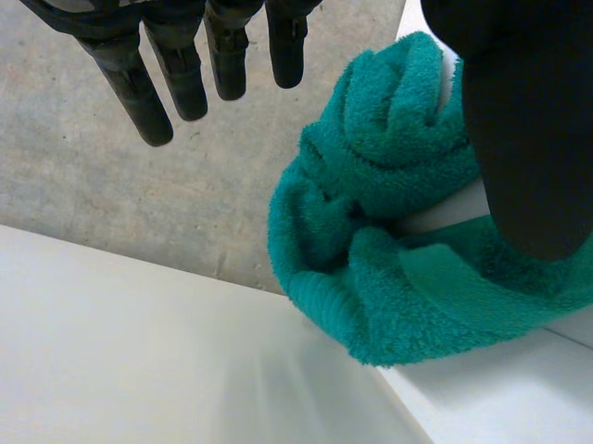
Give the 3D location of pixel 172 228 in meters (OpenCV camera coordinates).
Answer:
(-0.150, 0.004, 0.439)

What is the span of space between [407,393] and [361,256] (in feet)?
0.284

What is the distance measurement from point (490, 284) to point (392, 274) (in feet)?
0.144

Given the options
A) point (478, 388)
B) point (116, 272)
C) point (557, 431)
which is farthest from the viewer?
point (116, 272)

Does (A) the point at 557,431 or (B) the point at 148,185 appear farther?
(B) the point at 148,185

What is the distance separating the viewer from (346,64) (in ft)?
1.489

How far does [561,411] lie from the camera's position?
0.114 meters

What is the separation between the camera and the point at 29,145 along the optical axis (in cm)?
41.3

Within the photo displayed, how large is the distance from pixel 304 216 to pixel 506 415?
14.7cm

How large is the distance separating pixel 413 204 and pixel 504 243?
0.211 ft

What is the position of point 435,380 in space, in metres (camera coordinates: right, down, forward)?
(0.068, 0.076, 0.177)

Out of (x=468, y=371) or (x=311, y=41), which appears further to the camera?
(x=311, y=41)

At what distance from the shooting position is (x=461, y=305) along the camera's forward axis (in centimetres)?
11.0

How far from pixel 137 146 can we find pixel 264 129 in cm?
15.1

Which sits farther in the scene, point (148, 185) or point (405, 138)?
point (148, 185)

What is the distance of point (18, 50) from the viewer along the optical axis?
0.406 meters

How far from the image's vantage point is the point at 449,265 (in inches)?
4.62

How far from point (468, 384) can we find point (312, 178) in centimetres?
15.0

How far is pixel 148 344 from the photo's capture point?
0.764ft

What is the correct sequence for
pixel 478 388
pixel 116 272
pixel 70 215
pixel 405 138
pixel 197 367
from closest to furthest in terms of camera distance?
pixel 478 388
pixel 405 138
pixel 197 367
pixel 116 272
pixel 70 215

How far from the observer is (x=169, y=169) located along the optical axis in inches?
17.09

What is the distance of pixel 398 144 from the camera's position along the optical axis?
0.177 meters

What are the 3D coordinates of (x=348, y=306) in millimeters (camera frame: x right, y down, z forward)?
(24, 38, 168)
